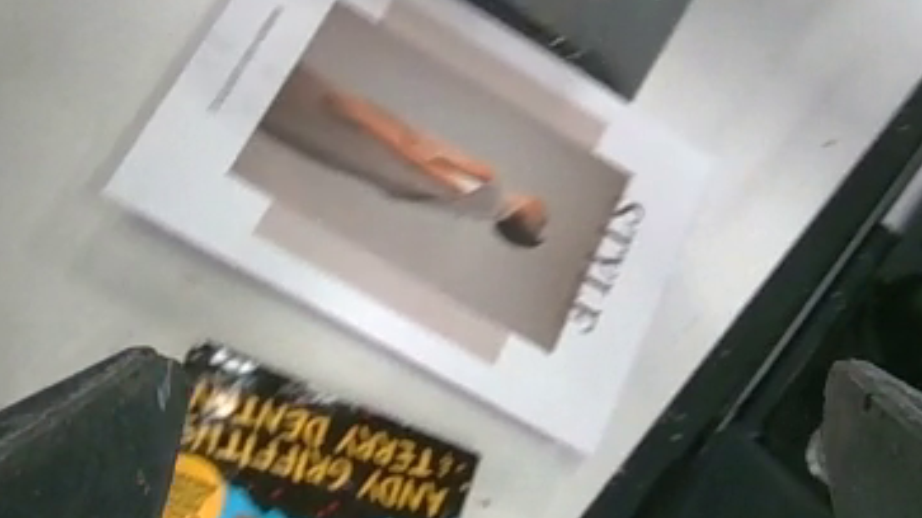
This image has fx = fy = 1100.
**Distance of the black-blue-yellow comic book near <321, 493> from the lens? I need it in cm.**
43.9

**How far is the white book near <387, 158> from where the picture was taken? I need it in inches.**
18.0

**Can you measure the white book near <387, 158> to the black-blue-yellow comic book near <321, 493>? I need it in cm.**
13.9

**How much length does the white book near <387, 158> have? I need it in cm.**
22.2

